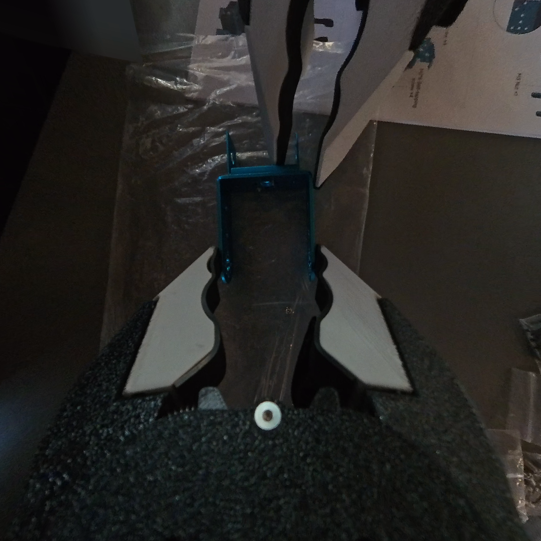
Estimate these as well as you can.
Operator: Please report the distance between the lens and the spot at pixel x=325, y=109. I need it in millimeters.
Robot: 154 mm.
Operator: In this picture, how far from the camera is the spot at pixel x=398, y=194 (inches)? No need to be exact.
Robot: 6 in.
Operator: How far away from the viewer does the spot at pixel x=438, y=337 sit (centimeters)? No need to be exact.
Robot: 15 cm.
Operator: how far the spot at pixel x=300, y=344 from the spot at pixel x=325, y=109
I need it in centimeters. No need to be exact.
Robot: 16 cm.
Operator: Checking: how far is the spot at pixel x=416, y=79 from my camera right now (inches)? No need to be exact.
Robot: 6 in.
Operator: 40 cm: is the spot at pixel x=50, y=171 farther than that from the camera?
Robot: No.
